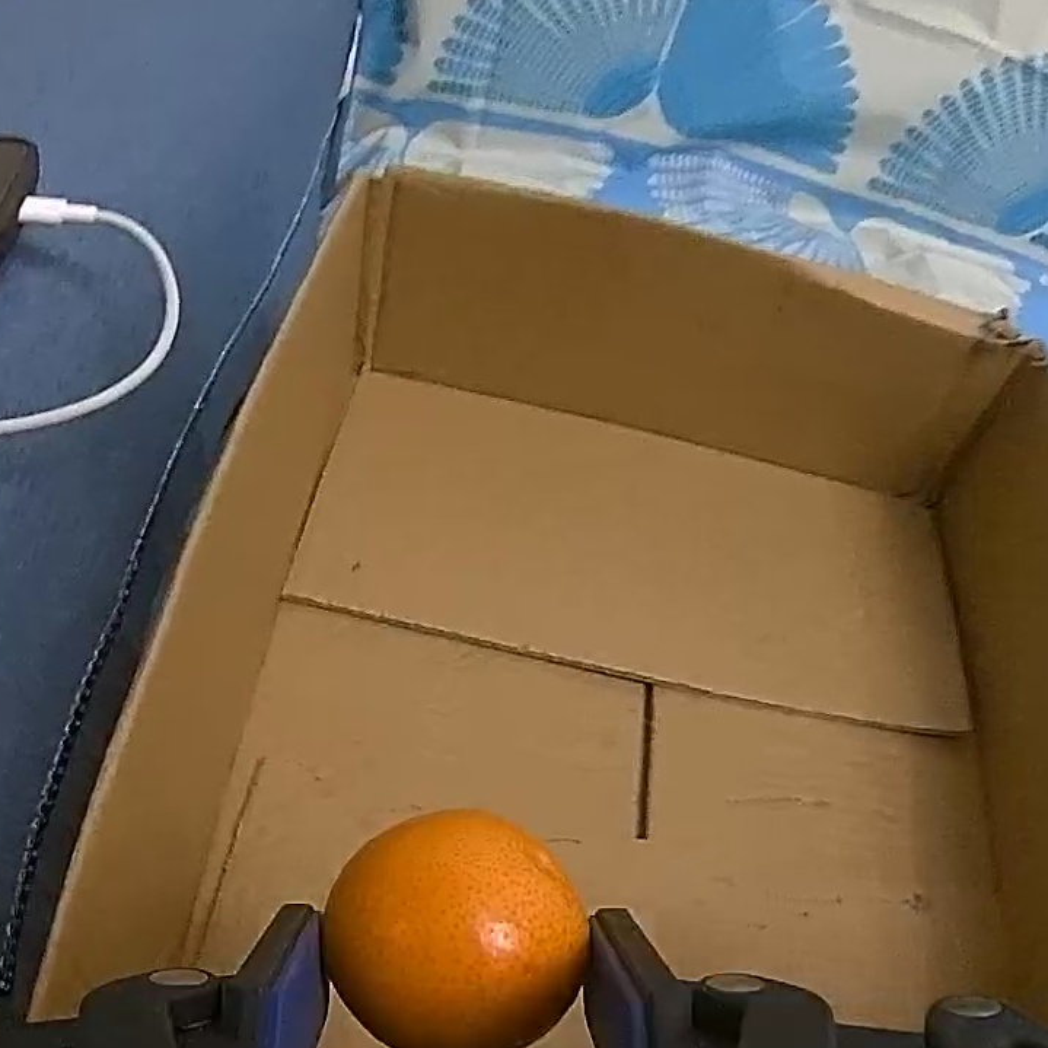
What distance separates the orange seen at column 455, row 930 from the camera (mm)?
Approximately 132 millimetres
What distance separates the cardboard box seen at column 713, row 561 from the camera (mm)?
Approximately 422 millimetres
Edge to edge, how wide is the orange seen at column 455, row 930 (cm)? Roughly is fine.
Approximately 3 centimetres
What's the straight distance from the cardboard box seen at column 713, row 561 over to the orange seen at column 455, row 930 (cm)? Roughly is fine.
Approximately 32 centimetres
